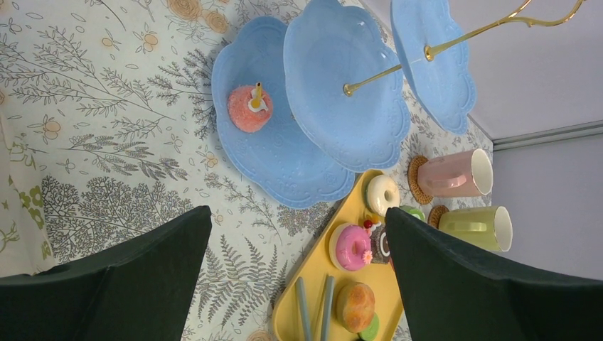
Which of these two is farther away from the gripper's fingertips: the pink mug or the brown bun? -> pink mug
Which is farther from the robot gripper's fingertips: the yellow tray @ x=377, y=275, or the pink sugared doughnut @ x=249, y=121? -> yellow tray
